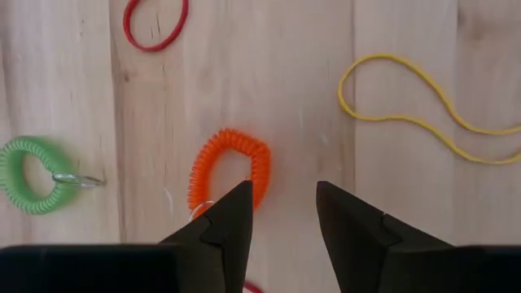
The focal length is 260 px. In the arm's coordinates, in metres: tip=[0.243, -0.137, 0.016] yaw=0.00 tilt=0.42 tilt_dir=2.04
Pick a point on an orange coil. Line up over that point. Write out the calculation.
Orange coil: at (229, 166)
Spot straight below the gripper: (293, 186)
Error right in the picture ≈ -0.034 m
Error up in the picture ≈ 0.011 m
Picture right, in the arm's axes = (cos(yaw), sin(yaw)) = (cos(0.00), sin(0.00)) = (1.000, 0.000)
Picture up, in the arm's axes = (-sin(yaw), cos(yaw)) = (0.000, 1.000)
Move = error right × picture right + error up × picture up = -0.034 × (1.000, 0.000) + 0.011 × (0.000, 1.000) = (-0.034, 0.011) m
Goal = tip + move = (0.243, -0.137) + (-0.034, 0.011) = (0.209, -0.126) m
Distance to move = √((-0.034)² + 0.011²) = 0.036 m
Lined up to begin with (within 0.02 m)? 0.036 ≥ 0.02, so no
